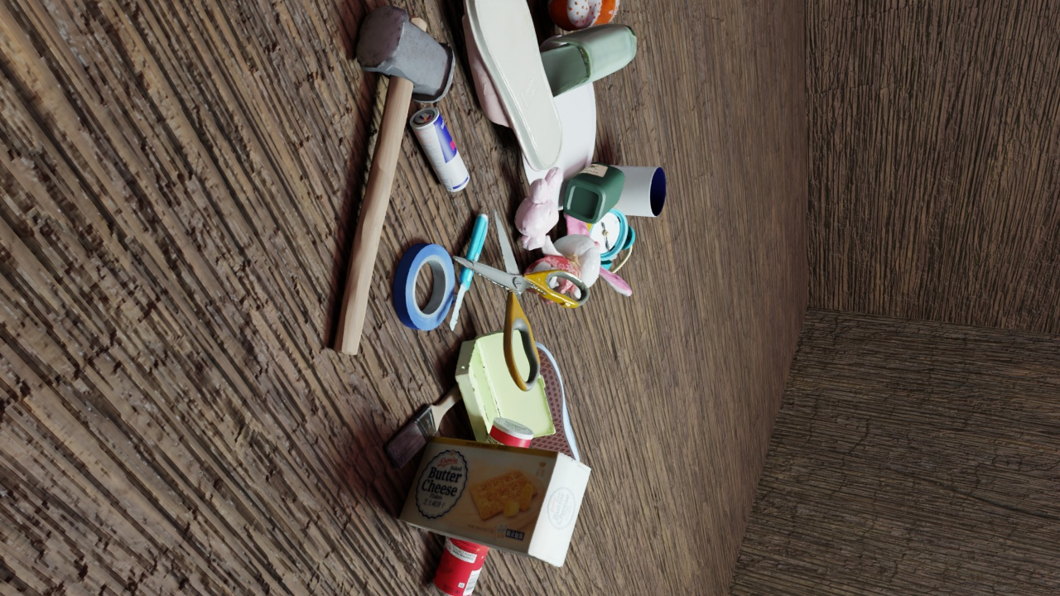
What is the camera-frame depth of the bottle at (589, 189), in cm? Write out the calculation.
Edges: (564, 193), (621, 193)
Real size across the view ≈ 8.5 cm
Apparent size = 621 - 564 = 57 px
Focal length ≈ 760 px
Distance = focal length · real size / apparent size = 760 · 8.5 / 57 = 113.3 cm
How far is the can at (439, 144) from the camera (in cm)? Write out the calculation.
Edges: (420, 109), (462, 190)
Real size across the view ≈ 9.7 cm
Apparent size = √((462 - 420)² + (190 - 109)²) = 91 px
Distance = focal length · real size / apparent size = 760 · 9.7 / 91 = 81.0 cm
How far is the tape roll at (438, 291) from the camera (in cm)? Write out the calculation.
Edges: (425, 242), (425, 331)
Real size across the view ≈ 9.6 cm
Apparent size = 331 - 242 = 89 px
Distance = focal length · real size / apparent size = 760 · 9.6 / 89 = 82.0 cm
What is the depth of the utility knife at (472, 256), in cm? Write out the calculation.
Edges: (484, 213), (453, 330)
Real size across the view ≈ 14.1 cm
Apparent size = √((484 - 453)² + (330 - 213)²) = 121 px
Distance = focal length · real size / apparent size = 760 · 14.1 / 121 = 88.6 cm
